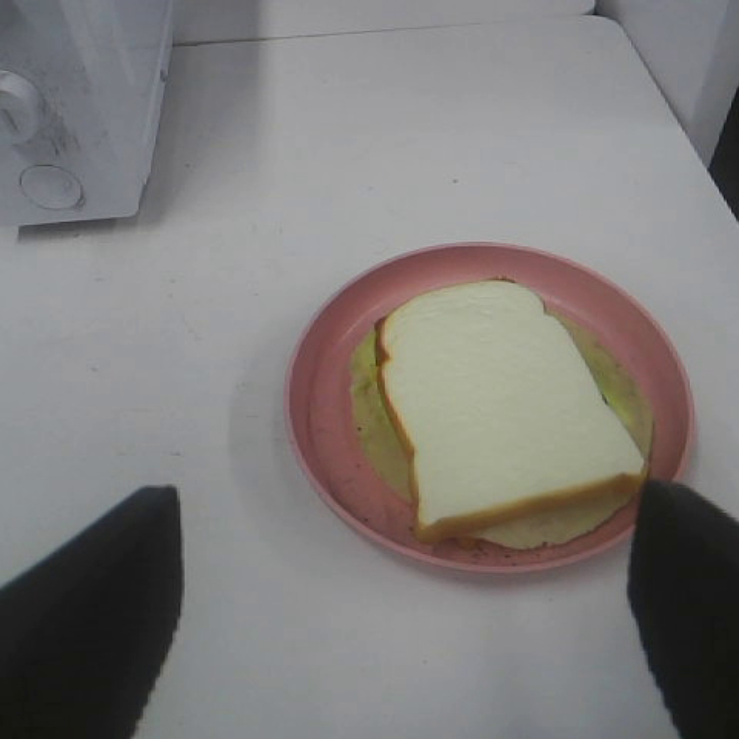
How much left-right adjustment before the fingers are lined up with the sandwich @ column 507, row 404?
Right: 0.054m

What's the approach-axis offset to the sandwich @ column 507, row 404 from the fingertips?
0.234m

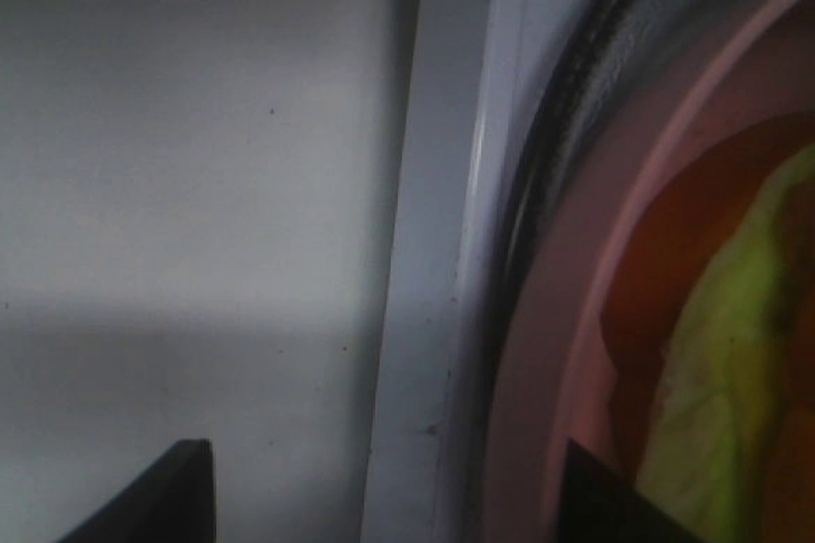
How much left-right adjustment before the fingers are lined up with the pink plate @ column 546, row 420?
Right: 0.029m

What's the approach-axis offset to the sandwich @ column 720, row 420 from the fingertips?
0.017m

